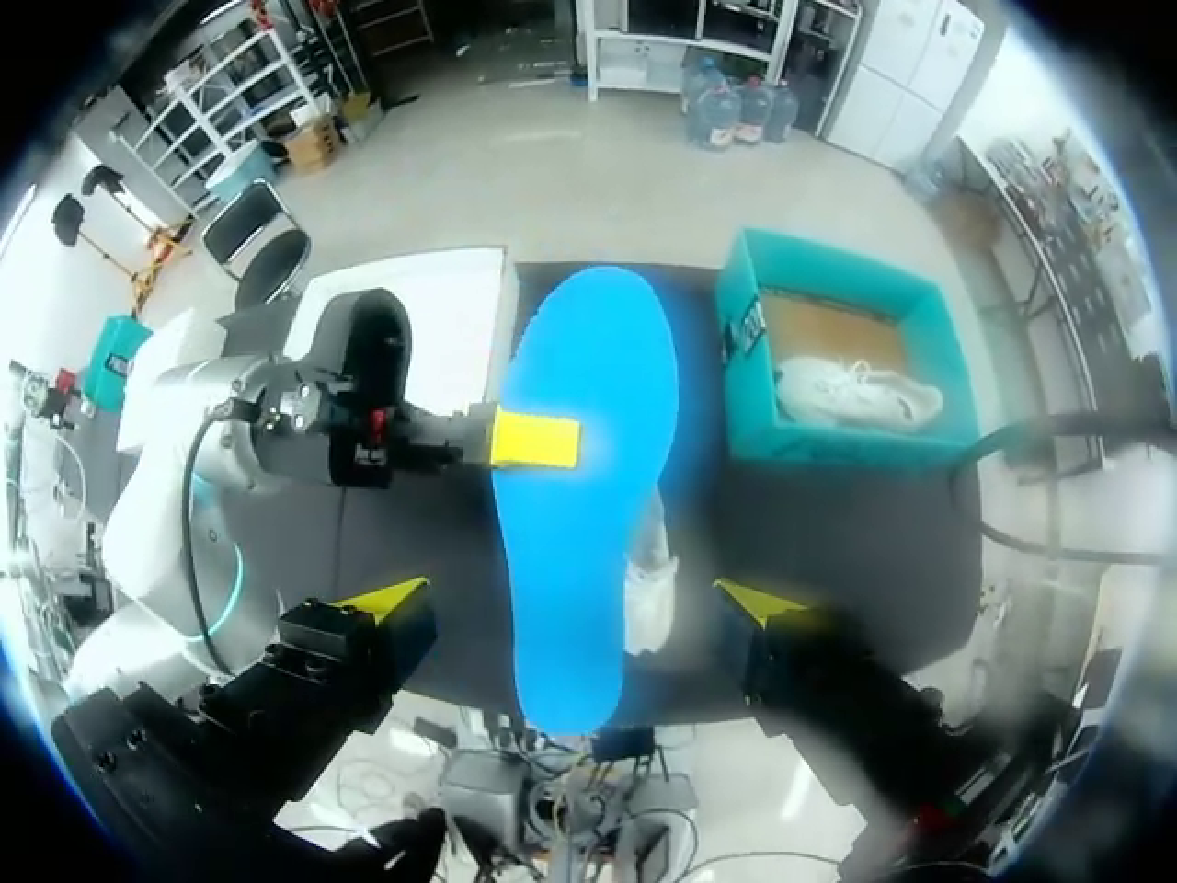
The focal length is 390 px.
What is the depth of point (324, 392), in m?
0.13
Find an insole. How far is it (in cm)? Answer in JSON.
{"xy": [594, 357], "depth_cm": 18.9}
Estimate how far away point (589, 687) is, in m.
0.18
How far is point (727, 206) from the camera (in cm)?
156.5
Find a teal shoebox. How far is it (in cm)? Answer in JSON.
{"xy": [769, 265], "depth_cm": 48.9}
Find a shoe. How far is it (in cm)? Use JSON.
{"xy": [819, 390], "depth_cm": 45.0}
